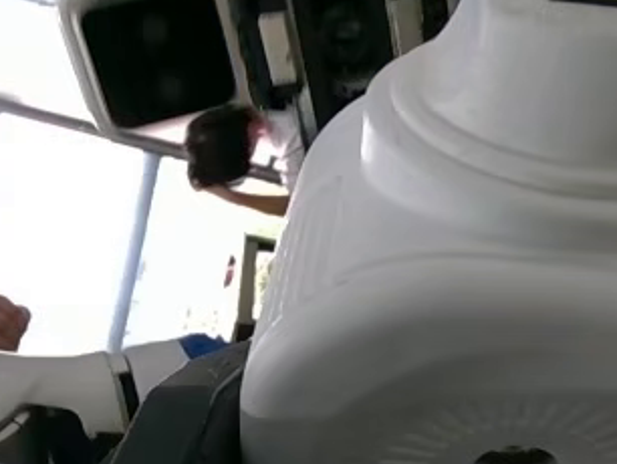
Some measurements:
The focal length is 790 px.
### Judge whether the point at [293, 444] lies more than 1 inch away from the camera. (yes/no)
Yes.

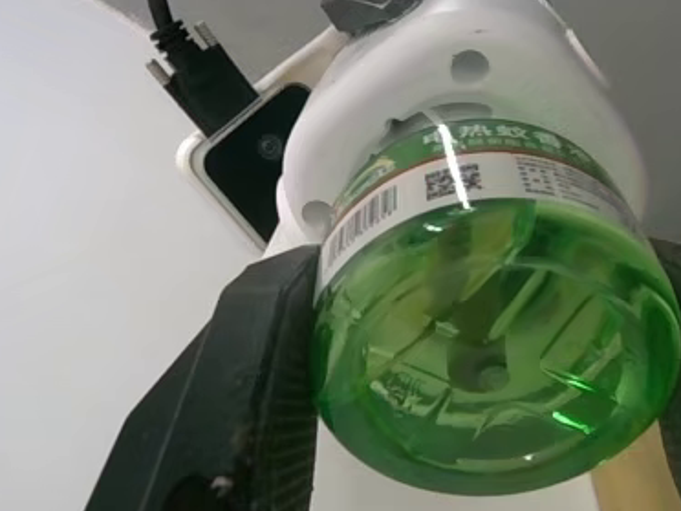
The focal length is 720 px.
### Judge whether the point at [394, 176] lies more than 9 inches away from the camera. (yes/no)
No.

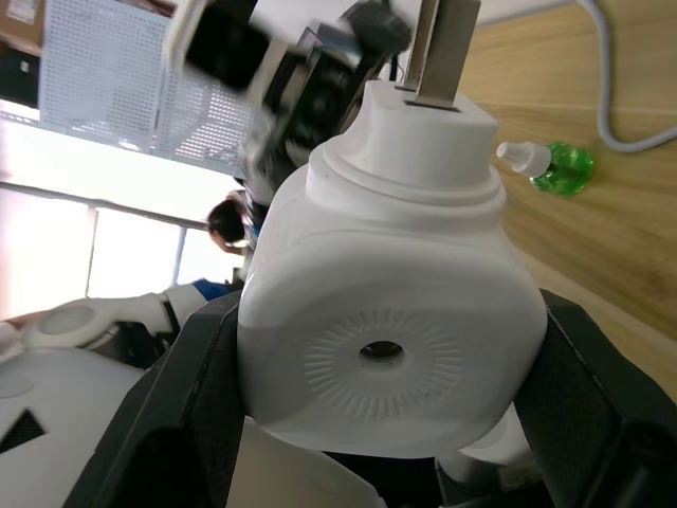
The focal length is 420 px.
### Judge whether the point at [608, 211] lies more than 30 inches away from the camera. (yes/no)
No.

